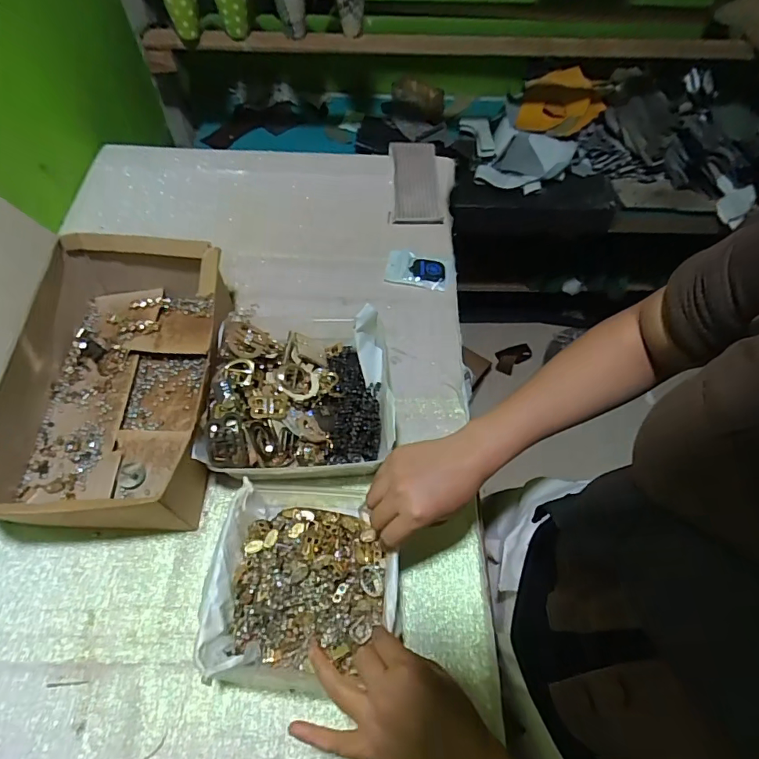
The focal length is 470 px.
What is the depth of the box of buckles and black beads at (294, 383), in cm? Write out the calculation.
Edge pixels: (194, 441), (395, 441)
True size ~ 23.6 cm
Size in the image = 395 - 194 = 201 px
Depth = focal length * true size / size in the image = 470 * 23.6 / 201 = 55.2 cm
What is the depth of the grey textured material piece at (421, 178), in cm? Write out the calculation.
Edge pixels: (416, 143), (419, 224)
True size ~ 13.7 cm
Size in the image = sqrt((419 - 416)**2 + (224 - 143)**2) = 81 px
Depth = focal length * true size / size in the image = 470 * 13.7 / 81 = 79.5 cm
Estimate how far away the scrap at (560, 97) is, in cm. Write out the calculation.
Edge pixels: (519, 107), (606, 107)
True size ~ 18.8 cm
Size in the image = 606 - 519 = 87 px
Depth = focal length * true size / size in the image = 470 * 18.8 / 87 = 101.6 cm
